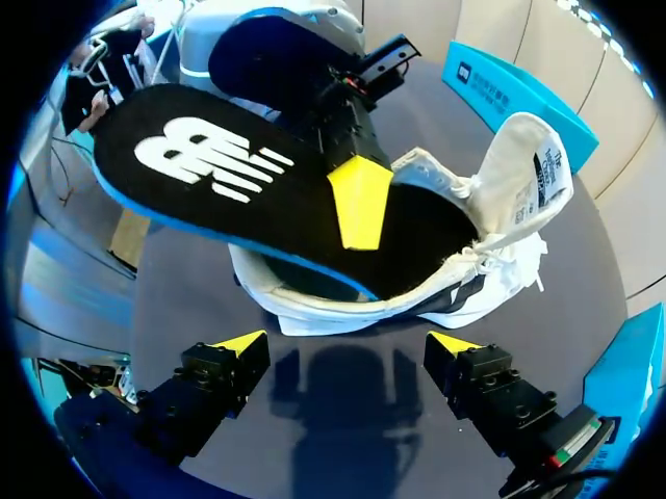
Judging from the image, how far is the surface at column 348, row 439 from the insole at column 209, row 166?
21.9 cm
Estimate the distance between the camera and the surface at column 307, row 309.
11.4 cm
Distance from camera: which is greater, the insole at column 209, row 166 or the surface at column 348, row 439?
the surface at column 348, row 439
